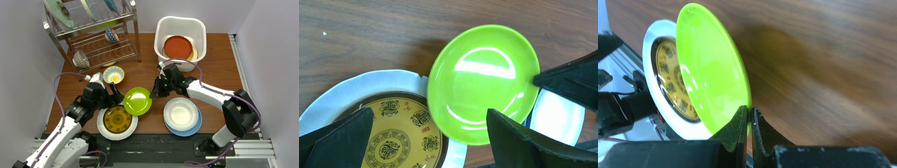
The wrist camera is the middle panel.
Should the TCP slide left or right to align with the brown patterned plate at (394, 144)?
left
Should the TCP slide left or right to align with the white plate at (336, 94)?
left
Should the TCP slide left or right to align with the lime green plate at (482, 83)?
right
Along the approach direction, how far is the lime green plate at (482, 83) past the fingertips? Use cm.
8.3
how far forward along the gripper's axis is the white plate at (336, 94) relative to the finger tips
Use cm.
3.4
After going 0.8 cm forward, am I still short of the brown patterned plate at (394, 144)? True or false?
true
